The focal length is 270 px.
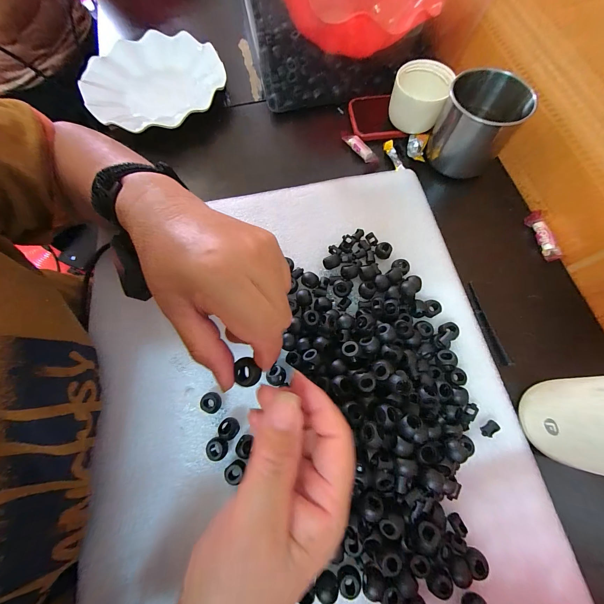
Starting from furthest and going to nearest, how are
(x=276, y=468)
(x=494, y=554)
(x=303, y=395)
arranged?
1. (x=494, y=554)
2. (x=303, y=395)
3. (x=276, y=468)

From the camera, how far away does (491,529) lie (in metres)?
0.214

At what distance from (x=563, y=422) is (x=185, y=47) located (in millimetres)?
603

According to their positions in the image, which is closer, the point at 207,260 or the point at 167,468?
the point at 207,260

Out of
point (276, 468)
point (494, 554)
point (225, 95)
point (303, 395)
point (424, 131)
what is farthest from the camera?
point (225, 95)

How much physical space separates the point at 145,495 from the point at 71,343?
13.7 cm

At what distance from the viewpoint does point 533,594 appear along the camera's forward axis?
0.651ft

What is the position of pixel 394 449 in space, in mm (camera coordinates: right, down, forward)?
(68, 108, 200)

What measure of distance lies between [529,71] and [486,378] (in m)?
0.339

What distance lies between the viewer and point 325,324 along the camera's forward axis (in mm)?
239

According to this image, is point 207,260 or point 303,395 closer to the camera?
point 207,260

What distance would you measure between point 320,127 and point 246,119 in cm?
9.9

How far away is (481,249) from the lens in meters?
0.524

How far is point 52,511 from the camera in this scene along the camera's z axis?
0.188 meters

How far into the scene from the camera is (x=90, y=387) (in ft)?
0.750

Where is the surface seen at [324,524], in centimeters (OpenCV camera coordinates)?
(1.0, 10.4, 12.9)

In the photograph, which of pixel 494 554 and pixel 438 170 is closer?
pixel 494 554

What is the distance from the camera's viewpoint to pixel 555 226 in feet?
1.010

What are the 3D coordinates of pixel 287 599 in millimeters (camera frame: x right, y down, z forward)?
(-6, 133, 122)

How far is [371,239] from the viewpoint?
11.65 inches

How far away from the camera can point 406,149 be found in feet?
1.162

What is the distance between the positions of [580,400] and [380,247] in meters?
0.197

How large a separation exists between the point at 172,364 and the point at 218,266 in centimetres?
16.1
